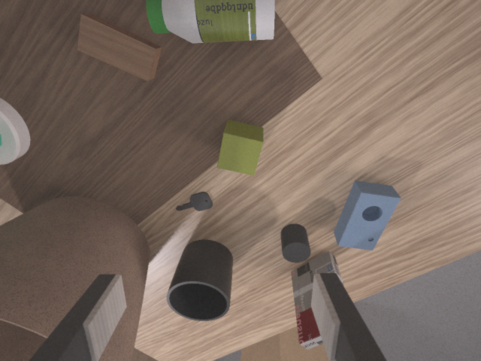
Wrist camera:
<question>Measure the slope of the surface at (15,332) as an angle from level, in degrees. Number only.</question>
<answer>79</answer>
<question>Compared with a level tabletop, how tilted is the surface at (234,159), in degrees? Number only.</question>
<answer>0</answer>
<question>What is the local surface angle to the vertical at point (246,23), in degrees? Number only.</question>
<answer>65</answer>
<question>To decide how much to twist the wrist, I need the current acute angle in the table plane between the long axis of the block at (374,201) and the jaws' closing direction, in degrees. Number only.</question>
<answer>83</answer>
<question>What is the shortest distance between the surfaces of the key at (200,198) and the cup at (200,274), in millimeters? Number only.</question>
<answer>57</answer>
